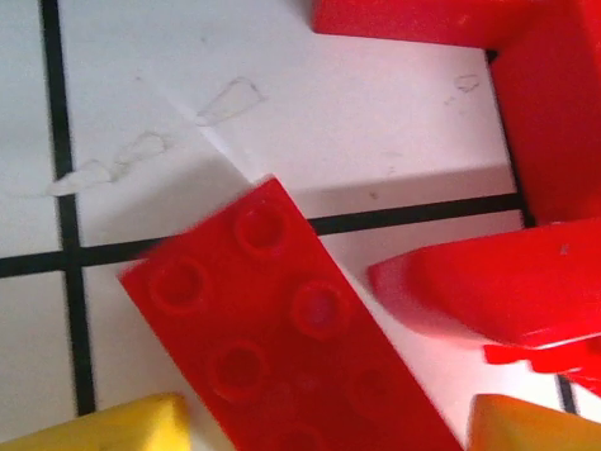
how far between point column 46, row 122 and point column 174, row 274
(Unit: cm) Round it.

Approximately 5 centimeters

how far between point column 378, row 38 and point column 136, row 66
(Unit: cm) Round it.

Approximately 5 centimeters

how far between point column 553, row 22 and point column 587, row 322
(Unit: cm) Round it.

Approximately 6 centimeters

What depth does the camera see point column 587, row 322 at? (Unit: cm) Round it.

Approximately 8 centimeters

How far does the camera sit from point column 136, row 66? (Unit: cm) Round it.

Approximately 11 centimeters

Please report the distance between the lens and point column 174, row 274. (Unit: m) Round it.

Approximately 0.08 meters

